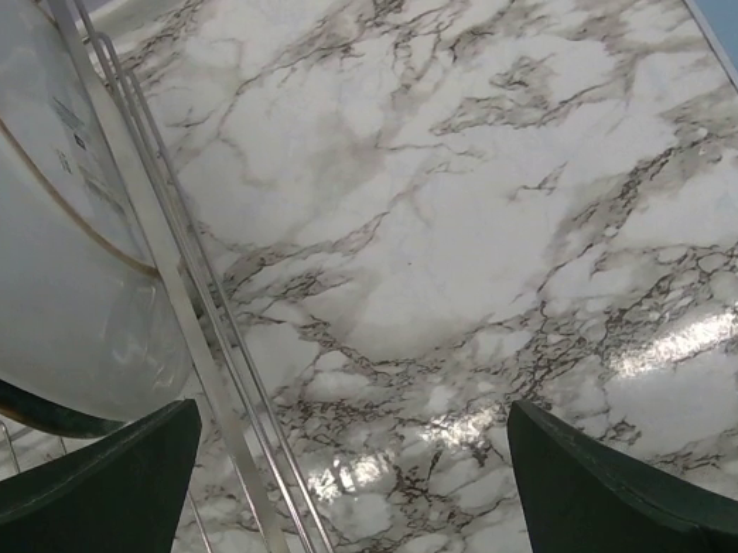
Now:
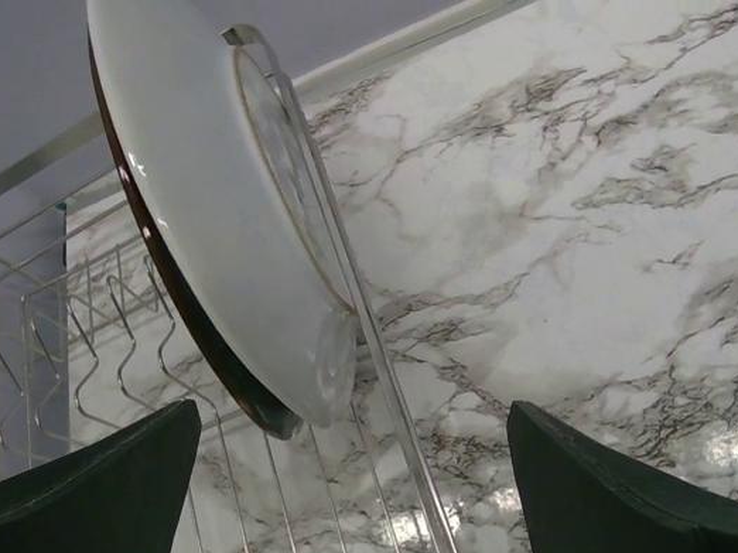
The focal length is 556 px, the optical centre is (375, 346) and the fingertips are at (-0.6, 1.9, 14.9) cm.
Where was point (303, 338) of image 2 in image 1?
[86, 324]
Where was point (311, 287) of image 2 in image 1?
[89, 260]
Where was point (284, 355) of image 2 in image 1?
[59, 351]
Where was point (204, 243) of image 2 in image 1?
out of view
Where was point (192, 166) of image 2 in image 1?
out of view
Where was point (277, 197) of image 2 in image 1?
[10, 147]
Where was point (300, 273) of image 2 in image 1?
[68, 244]
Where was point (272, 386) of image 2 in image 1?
[41, 392]
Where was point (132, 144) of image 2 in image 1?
out of view
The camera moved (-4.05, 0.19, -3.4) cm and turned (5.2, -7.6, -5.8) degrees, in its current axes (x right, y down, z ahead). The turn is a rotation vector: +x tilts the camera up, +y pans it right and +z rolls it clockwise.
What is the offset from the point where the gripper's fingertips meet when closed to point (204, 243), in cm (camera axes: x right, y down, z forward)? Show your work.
In image 1: out of view, so can't triangulate
Estimated depth ≈ 17.1 cm
Right of the camera = (x − centre x) × depth / focal length = (204 − 375) × 17.1 / 556 = -5.3 cm
Down from the camera = (y − centre y) × depth / focal length = (243 − 346) × 17.1 / 556 = -3.2 cm
From the fingertips = (right, down, depth) − fingertips = (-5.3, -3.2, 17.1) − (-0.6, 1.9, 14.9) = (-4.7, -5.1, 2.2) cm
Between the fingers? no
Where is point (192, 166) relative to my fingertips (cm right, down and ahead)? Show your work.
In image 1: out of view, so can't triangulate
Estimated depth ≈ 17.3 cm
Right of the camera = (x − centre x) × depth / focal length = (192 − 375) × 17.3 / 556 = -5.7 cm
Down from the camera = (y − centre y) × depth / focal length = (166 − 346) × 17.3 / 556 = -5.6 cm
From the fingertips = (right, down, depth) − fingertips = (-5.7, -5.6, 17.3) − (-0.6, 1.9, 14.9) = (-5.1, -7.5, 2.4) cm
Between the fingers? no
